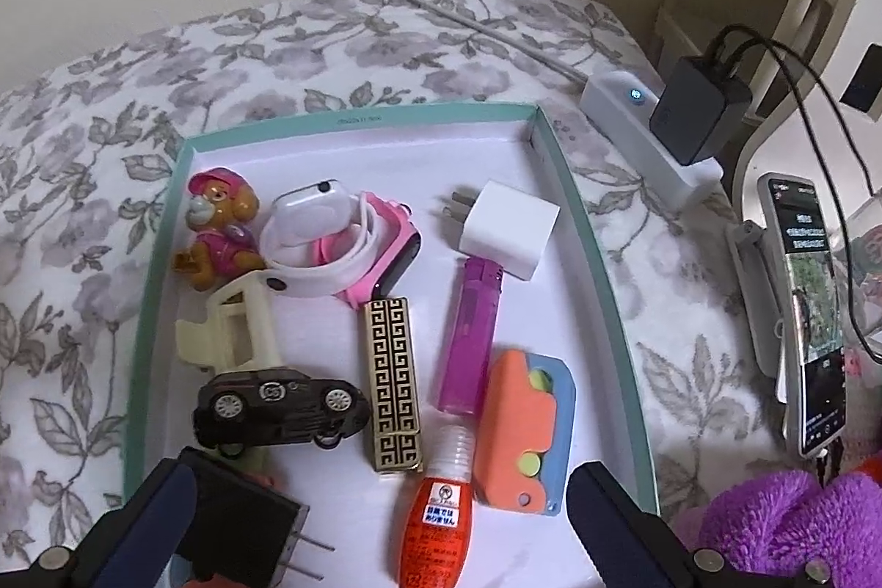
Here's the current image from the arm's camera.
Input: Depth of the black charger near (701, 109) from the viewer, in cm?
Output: roughly 18.9 centimeters
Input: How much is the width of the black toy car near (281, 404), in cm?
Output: roughly 3.2 centimeters
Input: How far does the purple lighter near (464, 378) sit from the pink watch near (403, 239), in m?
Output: roughly 0.075 meters
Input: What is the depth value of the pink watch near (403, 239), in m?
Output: roughly 0.222 meters
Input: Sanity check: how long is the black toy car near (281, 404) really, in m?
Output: roughly 0.071 meters
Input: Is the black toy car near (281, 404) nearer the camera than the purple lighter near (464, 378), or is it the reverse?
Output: the black toy car
